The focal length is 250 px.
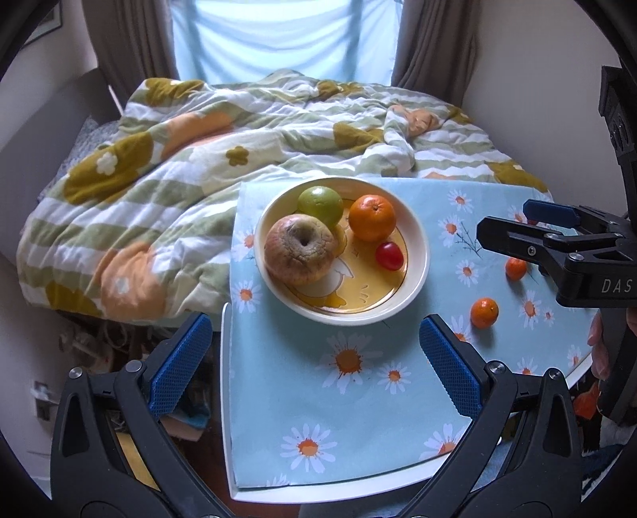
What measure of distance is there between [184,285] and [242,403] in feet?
1.136

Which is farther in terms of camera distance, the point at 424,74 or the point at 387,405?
the point at 424,74

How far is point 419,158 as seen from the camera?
0.746 m

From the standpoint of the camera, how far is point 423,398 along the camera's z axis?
0.201m

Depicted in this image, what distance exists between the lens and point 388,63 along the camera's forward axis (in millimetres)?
1197

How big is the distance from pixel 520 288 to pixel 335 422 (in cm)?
32.1

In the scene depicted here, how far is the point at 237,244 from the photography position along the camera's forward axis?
299 mm

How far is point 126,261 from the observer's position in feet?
1.565

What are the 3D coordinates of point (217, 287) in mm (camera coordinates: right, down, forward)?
(-193, 85, 444)

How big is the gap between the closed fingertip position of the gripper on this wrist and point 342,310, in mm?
127

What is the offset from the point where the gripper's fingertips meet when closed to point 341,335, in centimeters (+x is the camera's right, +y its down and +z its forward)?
(2.6, 6.1, 11.2)

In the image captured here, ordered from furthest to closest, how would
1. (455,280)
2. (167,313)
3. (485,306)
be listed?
(167,313) > (455,280) > (485,306)

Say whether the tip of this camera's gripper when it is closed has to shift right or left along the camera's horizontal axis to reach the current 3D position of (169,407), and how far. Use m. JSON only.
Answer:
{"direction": "left", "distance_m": 0.052}

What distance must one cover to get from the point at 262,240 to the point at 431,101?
1.238 metres

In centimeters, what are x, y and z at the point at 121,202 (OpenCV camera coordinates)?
(-54.2, -11.3, 51.5)

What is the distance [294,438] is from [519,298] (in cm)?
34.7

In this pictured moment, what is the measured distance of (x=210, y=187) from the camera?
0.609 metres

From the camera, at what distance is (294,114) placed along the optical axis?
779mm

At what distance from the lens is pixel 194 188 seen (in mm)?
587

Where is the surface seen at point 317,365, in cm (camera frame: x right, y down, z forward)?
(0.0, 12.1, 22.4)

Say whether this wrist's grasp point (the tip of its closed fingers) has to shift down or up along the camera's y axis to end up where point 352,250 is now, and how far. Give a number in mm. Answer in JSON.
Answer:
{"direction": "up", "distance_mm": 27}

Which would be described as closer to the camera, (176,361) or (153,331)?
(176,361)

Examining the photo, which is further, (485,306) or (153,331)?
(153,331)

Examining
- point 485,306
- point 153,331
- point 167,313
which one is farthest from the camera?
point 153,331

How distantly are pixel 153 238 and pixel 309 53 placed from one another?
1.293 m

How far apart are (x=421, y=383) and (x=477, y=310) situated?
0.108m

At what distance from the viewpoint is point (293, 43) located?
1050 mm
